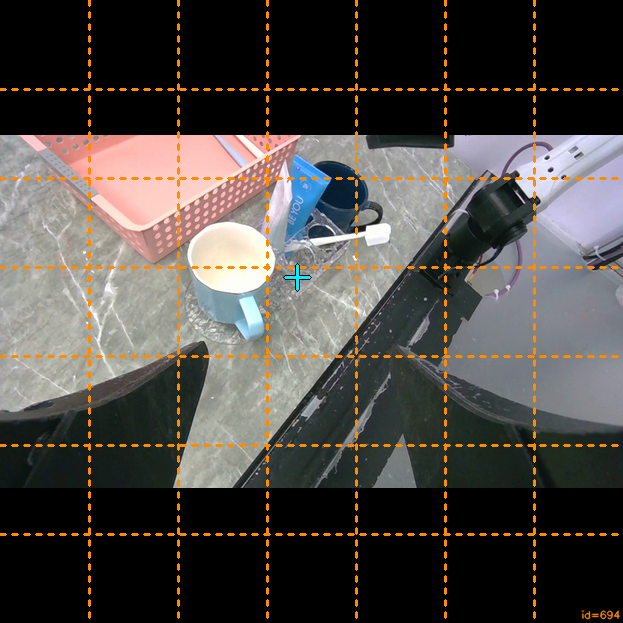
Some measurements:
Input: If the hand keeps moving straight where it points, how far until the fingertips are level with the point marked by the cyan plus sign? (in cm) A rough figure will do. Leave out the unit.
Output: 20
